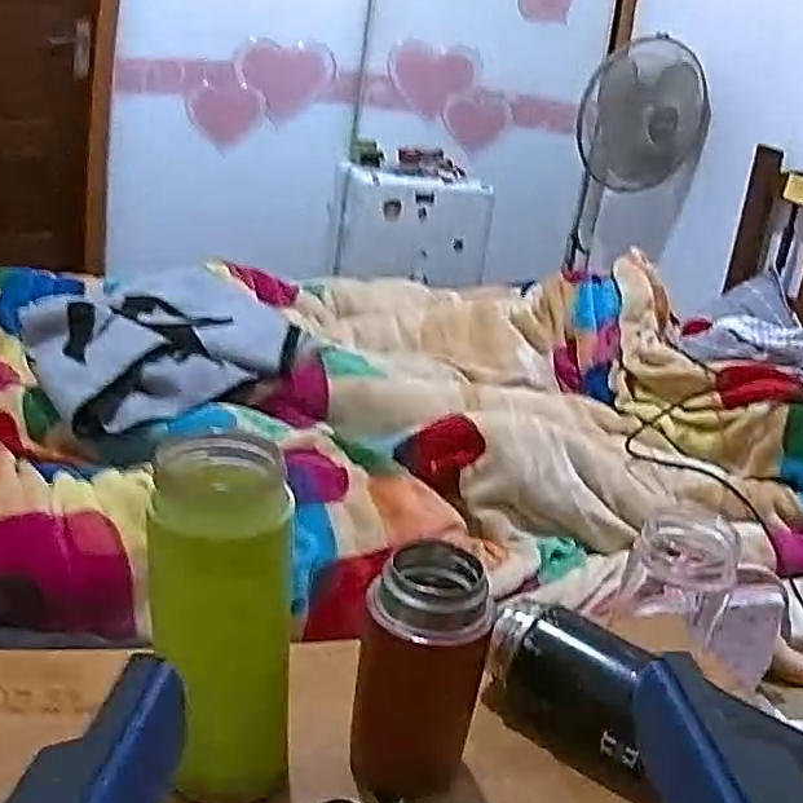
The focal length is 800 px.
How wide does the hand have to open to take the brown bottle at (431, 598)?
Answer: ~5.7cm
